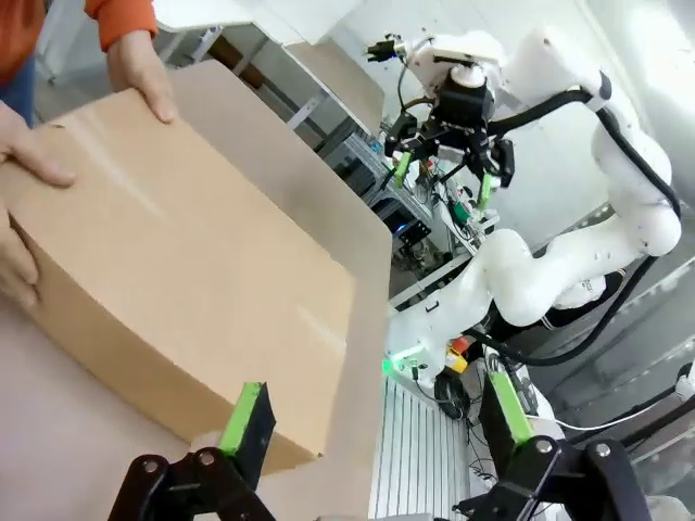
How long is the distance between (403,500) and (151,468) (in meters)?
0.699

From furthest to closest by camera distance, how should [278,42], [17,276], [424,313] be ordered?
[278,42]
[424,313]
[17,276]

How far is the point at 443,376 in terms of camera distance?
3.298 ft

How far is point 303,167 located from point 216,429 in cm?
59.4

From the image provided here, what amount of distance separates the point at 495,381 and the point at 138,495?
116 millimetres

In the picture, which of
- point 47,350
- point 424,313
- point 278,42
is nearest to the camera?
point 47,350

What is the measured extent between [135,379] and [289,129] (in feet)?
2.255

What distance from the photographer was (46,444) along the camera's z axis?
21.5 centimetres

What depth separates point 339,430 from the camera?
0.463m

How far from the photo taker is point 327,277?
0.429 metres

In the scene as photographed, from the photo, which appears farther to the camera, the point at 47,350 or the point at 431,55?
the point at 431,55

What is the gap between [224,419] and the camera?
0.910 feet

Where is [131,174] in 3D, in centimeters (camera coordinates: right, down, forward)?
(-18.5, -7.9, 29.8)

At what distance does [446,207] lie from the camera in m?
1.951

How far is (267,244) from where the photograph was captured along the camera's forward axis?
1.281 feet

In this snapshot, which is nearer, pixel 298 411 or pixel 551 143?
pixel 298 411

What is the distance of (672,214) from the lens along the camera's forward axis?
49.7 cm

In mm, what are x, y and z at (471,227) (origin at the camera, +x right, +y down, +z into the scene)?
(671, -210, 2047)

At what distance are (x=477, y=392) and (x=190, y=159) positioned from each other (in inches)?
39.54

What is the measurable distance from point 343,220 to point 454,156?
37.3 centimetres

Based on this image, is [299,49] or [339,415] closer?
[339,415]

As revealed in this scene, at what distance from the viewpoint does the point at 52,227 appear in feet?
0.708

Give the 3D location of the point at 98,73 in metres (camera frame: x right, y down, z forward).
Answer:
(-1.294, -1.004, 1.583)
